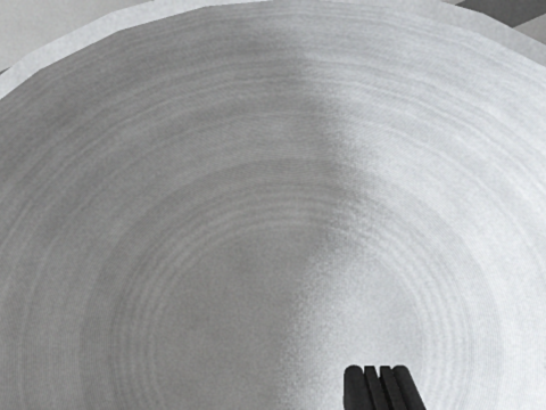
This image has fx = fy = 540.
Input: depth of the spot at pixel column 211, row 138
A rough figure will do.
Output: around 5 inches
Input: I'd like to know the distance between the spot at pixel column 367, row 81 and the spot at pixel column 175, row 401. A rough figure will do.
Output: around 4 inches
Input: What's the range from the camera to the bowl located at column 284, row 216? A rough figure will do.
Output: around 5 inches
Input: Tell me the distance between the camera and the spot at pixel column 170, row 395. A rough figure will do.
Output: around 6 inches
Input: How far does the camera sit from the spot at pixel column 367, row 81? A rough figure will do.
Output: around 4 inches
Input: Which is nearer to us in this shot, the spot at pixel column 374, row 106 or the spot at pixel column 175, row 401?
Output: the spot at pixel column 374, row 106
Input: Measure the spot at pixel column 374, row 106 to the spot at pixel column 79, row 372, straight line. A rough figure will do.
Output: around 4 inches
Input: Based on this photo, what's the distance between the spot at pixel column 170, row 395 and the spot at pixel column 251, row 359? A rough figure will do.
Output: around 1 inch
